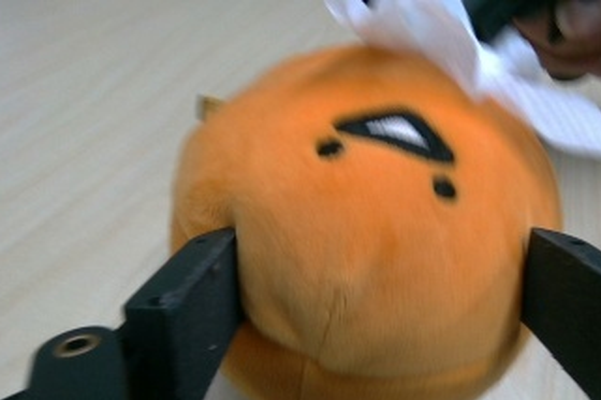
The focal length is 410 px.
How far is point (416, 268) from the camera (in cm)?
9.3
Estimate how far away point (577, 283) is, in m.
0.079
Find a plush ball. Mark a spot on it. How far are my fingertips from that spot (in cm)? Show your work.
Where the fingertips would meet: pixel (380, 251), depth ≈ 11.4 cm
Plush ball: pixel (375, 176), depth ≈ 8.4 cm
Forward = object depth - fingertip depth = 8.4 - 11.4 = -3.0 cm
Right of the fingertips ≈ -0.4 cm
Down from the fingertips ≈ -1.7 cm
Straight-line distance = √(forward² + right² + down²) = √((-3.0)² + (-0.4)² + (-1.7)²) = 3.5 cm
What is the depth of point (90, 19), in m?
0.347
